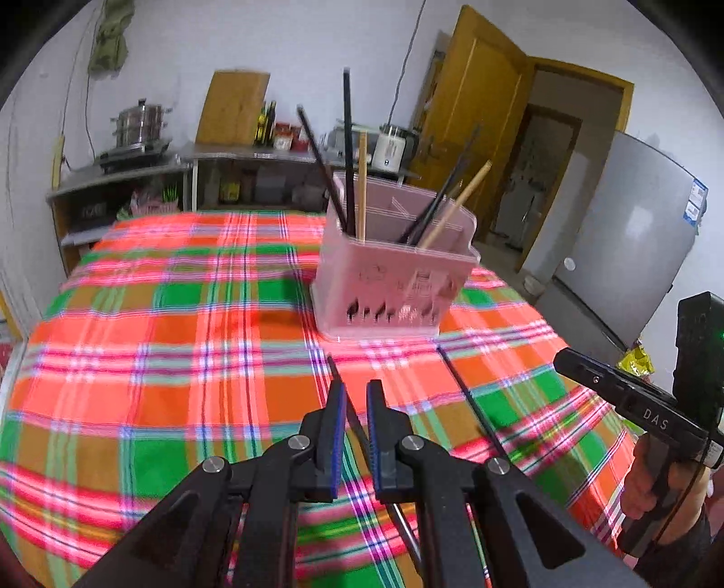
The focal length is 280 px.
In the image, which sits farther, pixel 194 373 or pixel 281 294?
pixel 281 294

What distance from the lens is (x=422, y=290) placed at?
0.874 feet

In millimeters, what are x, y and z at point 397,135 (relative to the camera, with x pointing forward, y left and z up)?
(1154, -192, 892)

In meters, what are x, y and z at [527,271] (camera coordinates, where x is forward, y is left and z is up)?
(2.714, -1.910, 0.510)

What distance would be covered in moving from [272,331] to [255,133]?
4.608 ft

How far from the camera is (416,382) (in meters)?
0.26

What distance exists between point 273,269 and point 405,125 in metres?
1.75

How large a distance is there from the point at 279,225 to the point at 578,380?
48.9cm

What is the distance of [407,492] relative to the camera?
67 mm

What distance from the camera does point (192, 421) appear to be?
167 mm

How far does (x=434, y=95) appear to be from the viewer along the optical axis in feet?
3.69

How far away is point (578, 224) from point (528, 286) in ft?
2.90

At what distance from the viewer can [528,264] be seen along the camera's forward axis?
8.811 feet

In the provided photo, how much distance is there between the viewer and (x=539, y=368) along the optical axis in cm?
31.3

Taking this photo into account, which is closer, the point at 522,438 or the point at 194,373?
the point at 194,373

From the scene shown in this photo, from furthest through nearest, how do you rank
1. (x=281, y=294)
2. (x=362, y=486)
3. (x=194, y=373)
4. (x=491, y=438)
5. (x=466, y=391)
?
(x=281, y=294) → (x=466, y=391) → (x=491, y=438) → (x=194, y=373) → (x=362, y=486)

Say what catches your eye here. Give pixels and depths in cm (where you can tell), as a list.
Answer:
- plaid cloth [158, 362]: 19.2 cm
- yellow door [470, 104]: 120.3 cm
- grey fridge [633, 235]
- steamer pot [138, 122]
- pink utensil basket [384, 280]: 24.6 cm
- metal counter [253, 156]: 96.1 cm

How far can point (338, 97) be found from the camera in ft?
4.07
